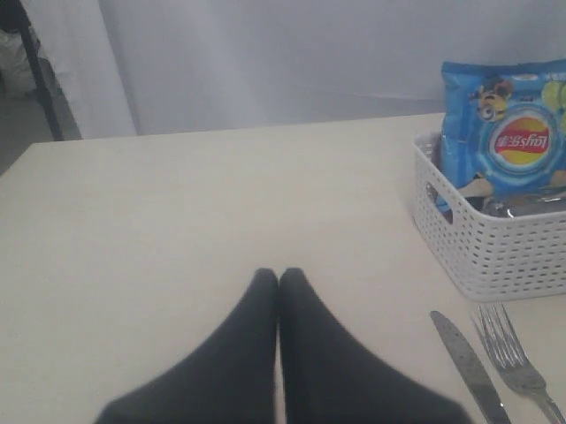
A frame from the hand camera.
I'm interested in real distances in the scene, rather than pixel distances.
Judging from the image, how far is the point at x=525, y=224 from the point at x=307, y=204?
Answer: roughly 0.233 metres
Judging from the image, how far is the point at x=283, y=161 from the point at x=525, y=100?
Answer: roughly 0.312 metres
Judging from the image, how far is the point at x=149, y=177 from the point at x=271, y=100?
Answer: roughly 0.310 metres
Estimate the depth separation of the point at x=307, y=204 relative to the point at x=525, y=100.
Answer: roughly 0.147 metres
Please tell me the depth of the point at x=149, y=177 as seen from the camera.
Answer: roughly 0.580 metres
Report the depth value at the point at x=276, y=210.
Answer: roughly 0.491 metres
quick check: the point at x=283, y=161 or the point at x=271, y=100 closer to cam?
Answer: the point at x=283, y=161
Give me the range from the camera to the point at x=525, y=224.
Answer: roughly 0.315 metres
